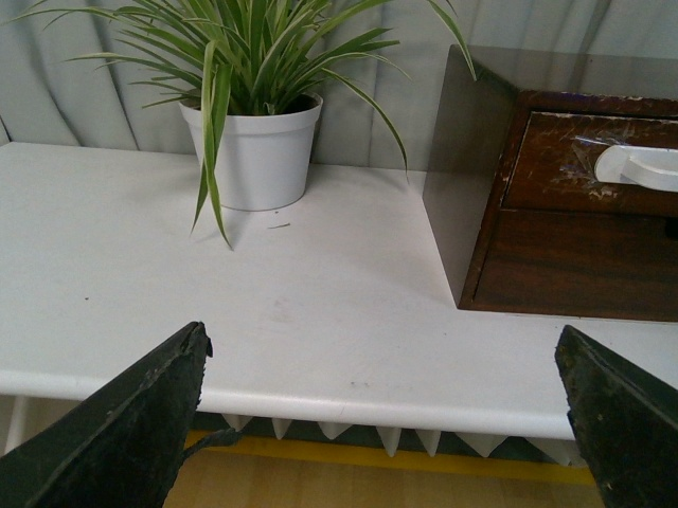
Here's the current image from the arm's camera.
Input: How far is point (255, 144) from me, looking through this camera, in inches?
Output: 19.4 inches
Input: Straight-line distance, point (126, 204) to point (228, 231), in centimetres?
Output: 15.5 centimetres
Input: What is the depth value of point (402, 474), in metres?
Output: 1.018 metres
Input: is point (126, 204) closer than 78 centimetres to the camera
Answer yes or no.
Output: Yes
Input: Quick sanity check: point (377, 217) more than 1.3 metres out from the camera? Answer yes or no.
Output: No
